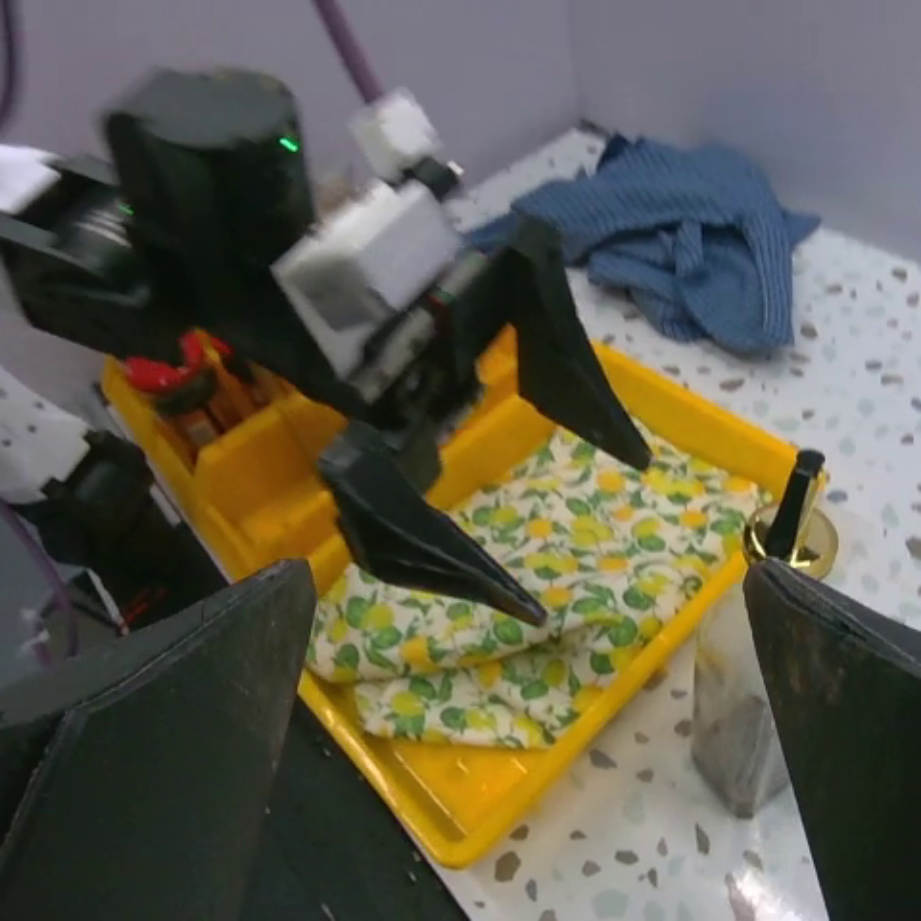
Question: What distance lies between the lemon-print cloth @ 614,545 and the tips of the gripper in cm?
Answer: About 41.9 centimetres

